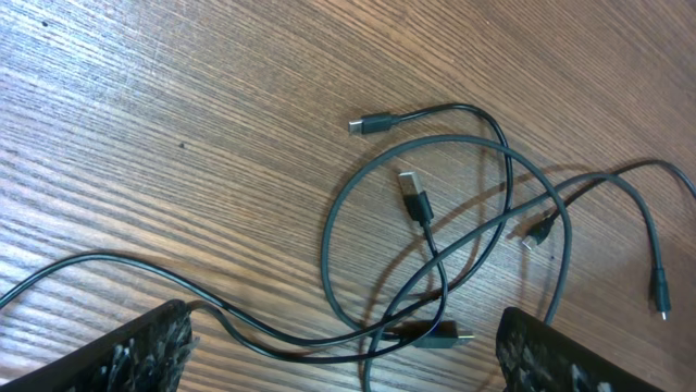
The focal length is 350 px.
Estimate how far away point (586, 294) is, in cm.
26.5
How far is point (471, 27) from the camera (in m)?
0.20
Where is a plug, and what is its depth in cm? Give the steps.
Position in the image: (373, 123)
Opposite edges: (349, 127), (398, 119)
Size in the image = √((398 − 349)² + (127 − 119)²) = 50 px
True size ≈ 2.7 cm
Depth = focal length × true size / size in the image = 350 × 2.7 / 50 = 18.9 cm
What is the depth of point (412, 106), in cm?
19.8
